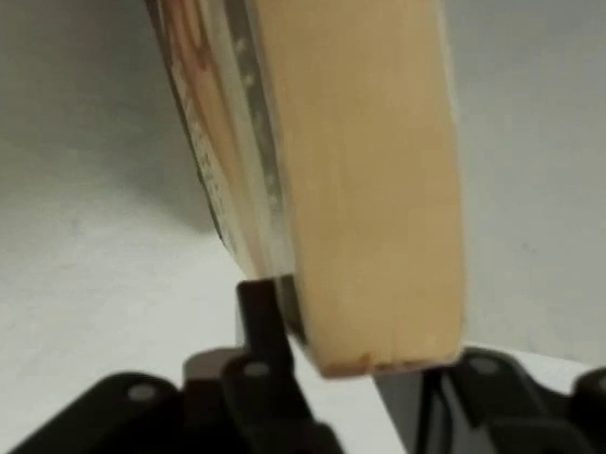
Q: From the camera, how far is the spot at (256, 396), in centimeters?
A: 12
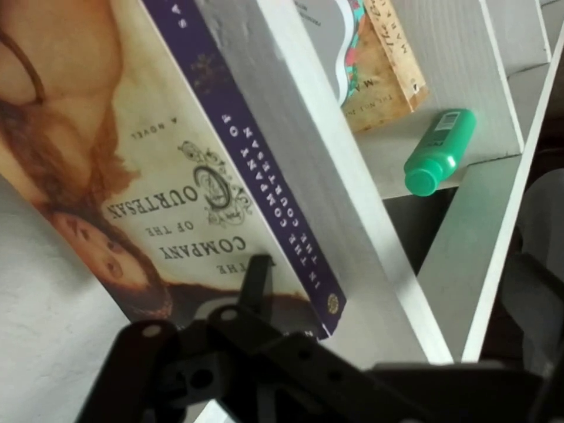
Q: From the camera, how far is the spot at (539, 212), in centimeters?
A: 48
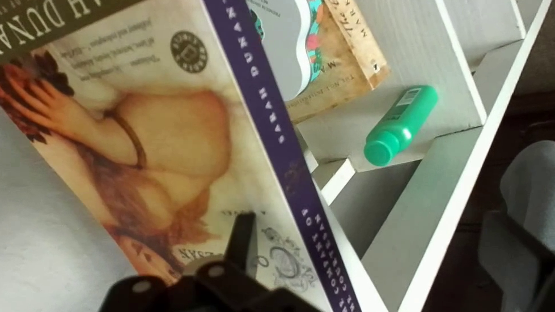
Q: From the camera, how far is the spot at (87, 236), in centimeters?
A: 32
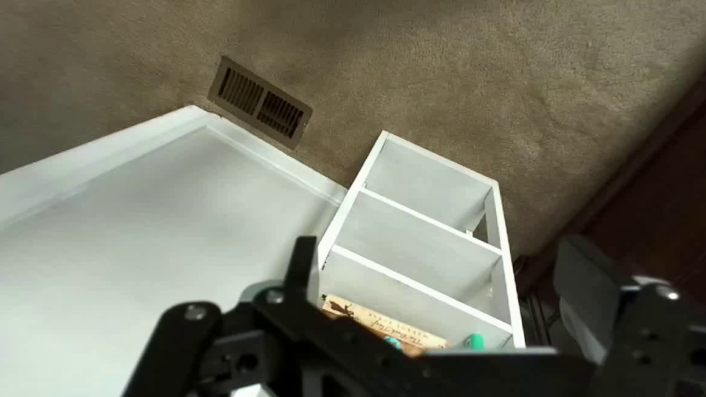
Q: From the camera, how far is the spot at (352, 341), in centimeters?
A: 9
